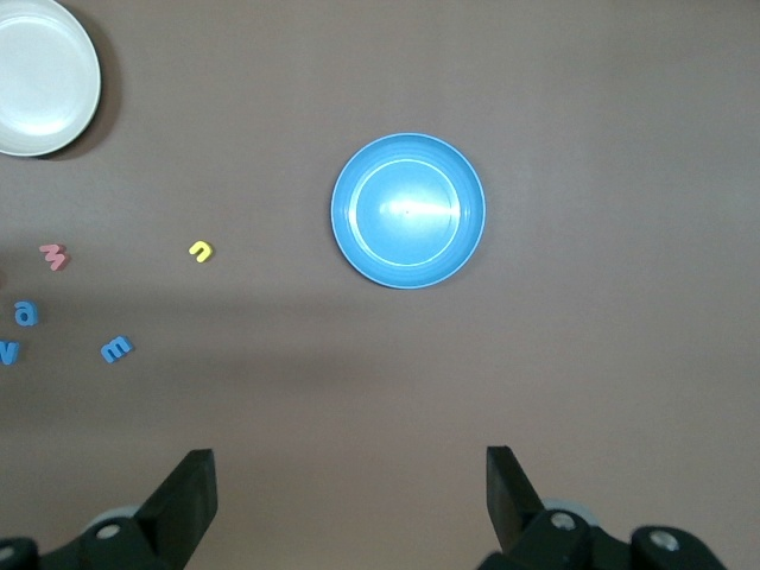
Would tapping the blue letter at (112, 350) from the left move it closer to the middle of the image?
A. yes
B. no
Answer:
A.
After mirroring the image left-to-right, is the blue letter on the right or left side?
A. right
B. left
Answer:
A.
